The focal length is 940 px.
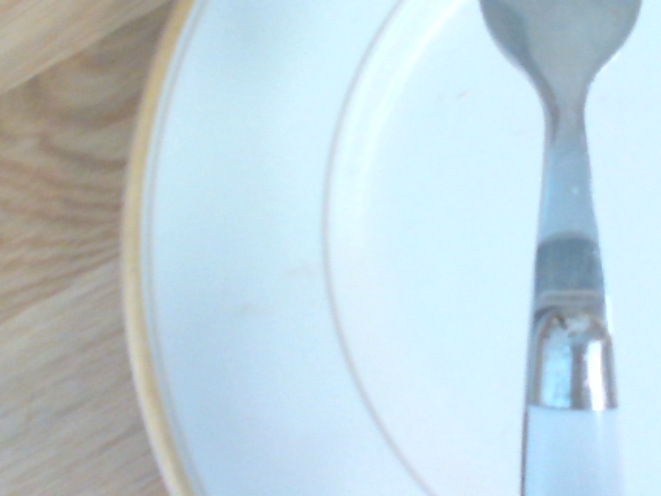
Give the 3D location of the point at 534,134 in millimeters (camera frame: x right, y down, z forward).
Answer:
(48, -27, 221)

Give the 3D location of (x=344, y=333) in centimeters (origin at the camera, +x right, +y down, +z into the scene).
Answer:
(0.3, 1.9, 21.2)

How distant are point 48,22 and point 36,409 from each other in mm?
97

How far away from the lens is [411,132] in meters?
0.220

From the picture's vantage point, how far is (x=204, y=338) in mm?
207

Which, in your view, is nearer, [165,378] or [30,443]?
[165,378]

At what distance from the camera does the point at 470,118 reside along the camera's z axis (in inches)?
8.71

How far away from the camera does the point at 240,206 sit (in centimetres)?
21.1

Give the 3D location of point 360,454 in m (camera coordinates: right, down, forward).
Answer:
(0.006, 0.045, 0.207)

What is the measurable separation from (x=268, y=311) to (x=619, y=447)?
0.278 feet

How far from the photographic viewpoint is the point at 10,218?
237 mm

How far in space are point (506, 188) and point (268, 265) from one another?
5.9 centimetres

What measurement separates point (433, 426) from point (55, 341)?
9.4cm

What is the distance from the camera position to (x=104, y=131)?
0.237m

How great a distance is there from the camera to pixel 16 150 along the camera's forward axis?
23.8 cm

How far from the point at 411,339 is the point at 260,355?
35 millimetres

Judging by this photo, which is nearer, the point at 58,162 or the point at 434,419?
the point at 434,419

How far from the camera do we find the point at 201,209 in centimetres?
20.9

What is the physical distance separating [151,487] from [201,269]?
5.7cm

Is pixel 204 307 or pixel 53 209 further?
pixel 53 209

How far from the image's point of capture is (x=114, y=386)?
231 millimetres
